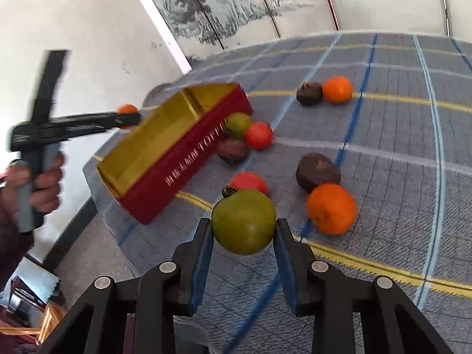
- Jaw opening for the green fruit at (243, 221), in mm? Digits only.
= 32
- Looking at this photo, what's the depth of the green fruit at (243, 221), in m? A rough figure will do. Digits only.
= 0.10
